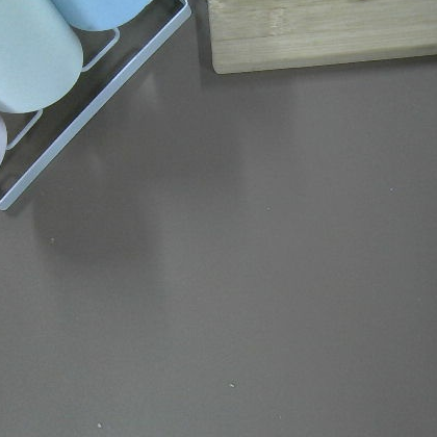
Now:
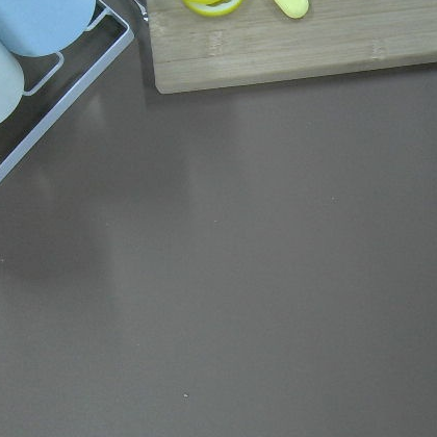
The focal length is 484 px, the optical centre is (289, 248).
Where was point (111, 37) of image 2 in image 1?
[168, 13]
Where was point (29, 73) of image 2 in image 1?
[86, 48]
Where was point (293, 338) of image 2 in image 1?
[344, 333]
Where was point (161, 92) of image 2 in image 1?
[218, 72]
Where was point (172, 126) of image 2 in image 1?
[227, 108]
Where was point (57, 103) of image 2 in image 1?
[112, 80]
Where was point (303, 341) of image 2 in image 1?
[354, 337]
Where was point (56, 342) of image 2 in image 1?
[104, 325]
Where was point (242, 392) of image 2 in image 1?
[289, 385]
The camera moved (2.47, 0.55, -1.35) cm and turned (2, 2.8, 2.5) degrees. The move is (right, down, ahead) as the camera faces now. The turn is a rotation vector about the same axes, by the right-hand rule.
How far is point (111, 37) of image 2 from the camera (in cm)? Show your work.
In image 1: (168, 13)
Lens distortion: small
Without the rotation = (168, 13) rotated by (-2, -2.8, -2.5) degrees = (135, 36)
Shift in x = 135 − 111 = 24 px
Pixels from centre = 135 − 289 = -154 px
Depth = (focal length × move right − pixels from centre × move ahead) / shift = (484 × 2.47 − (-154) × (-1.35)) / 24 = (1195.48 − 207.9) / 24 = 987.58 / 24 = 41.1 cm
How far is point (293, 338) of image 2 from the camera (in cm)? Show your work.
In image 1: (344, 333)
Lens distortion: small
Without the rotation = (344, 333) rotated by (-2, -2.8, -2.5) degrees = (324, 348)
Shift in x = 324 − 293 = 31 px
Pixels from centre = 324 − 289 = 35 px
Depth = (focal length × move right − pixels from centre × move ahead) / shift = (484 × 2.47 − 35 × (-1.35)) / 31 = (1195.48 − (-47.25)) / 31 = 1242.73 / 31 = 40.1 cm
